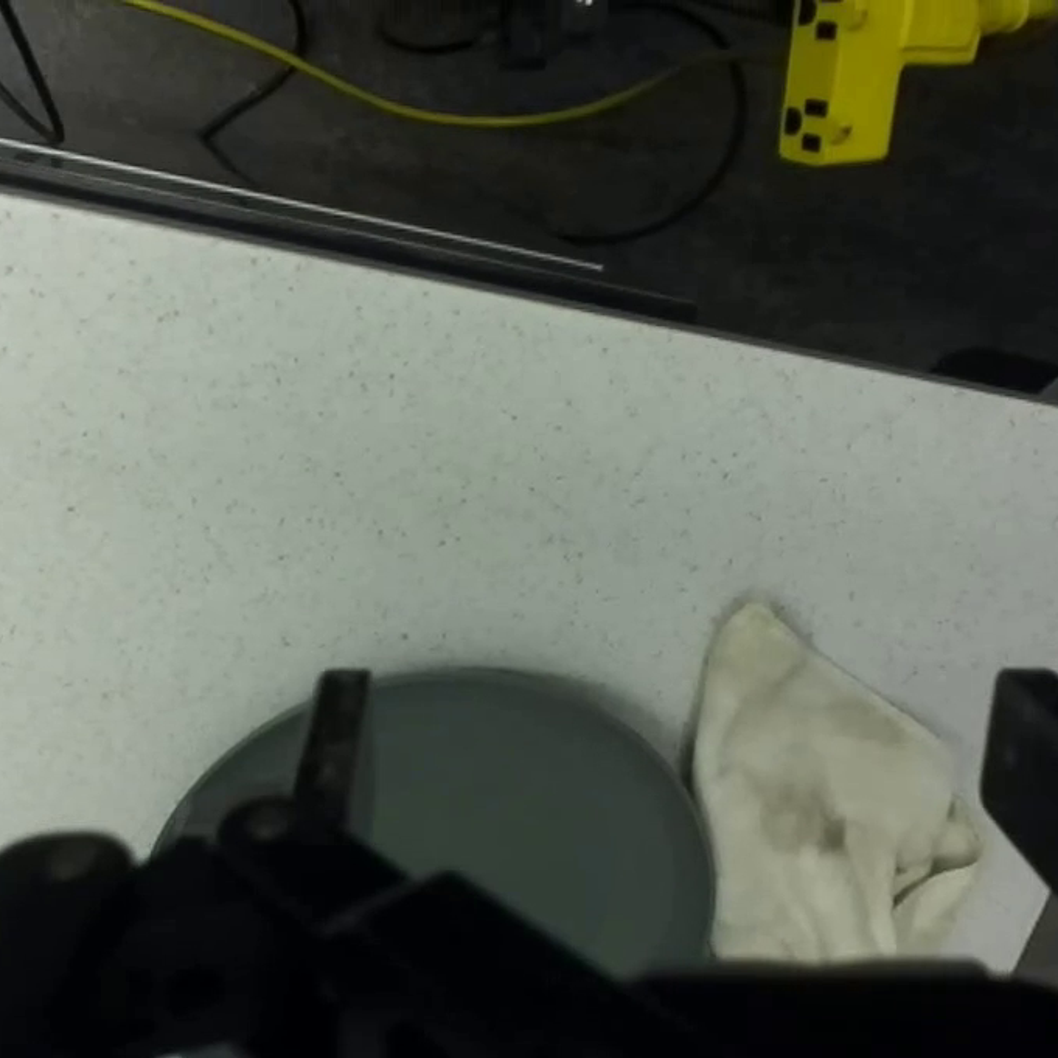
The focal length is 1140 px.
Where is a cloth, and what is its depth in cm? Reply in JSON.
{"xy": [845, 841], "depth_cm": 51.2}
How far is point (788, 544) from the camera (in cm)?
48.6
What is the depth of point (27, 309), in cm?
41.5
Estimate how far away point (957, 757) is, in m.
0.54
